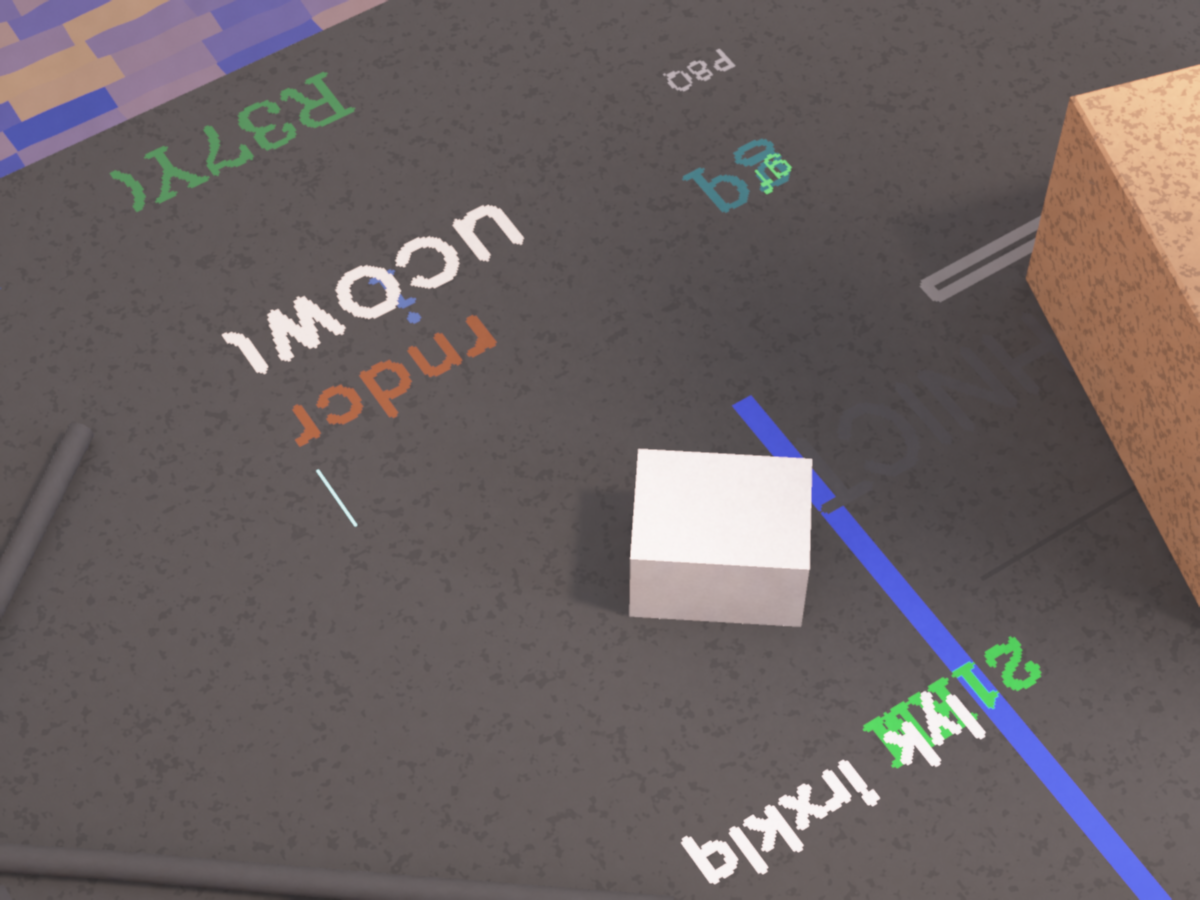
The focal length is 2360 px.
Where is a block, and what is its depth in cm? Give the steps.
Location: (720, 537)
Edges: (633, 532), (809, 543)
Span in pixels = sqrt((809 - 633)^2 + (543 - 532)^2) = 176 px
True span: about 3.8 cm
Distance = focal length * true span / span in pixels = 2360 * 3.8 / 176 = 51.0 cm
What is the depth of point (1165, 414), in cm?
52.1
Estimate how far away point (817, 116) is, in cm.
61.2
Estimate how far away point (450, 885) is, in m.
0.488
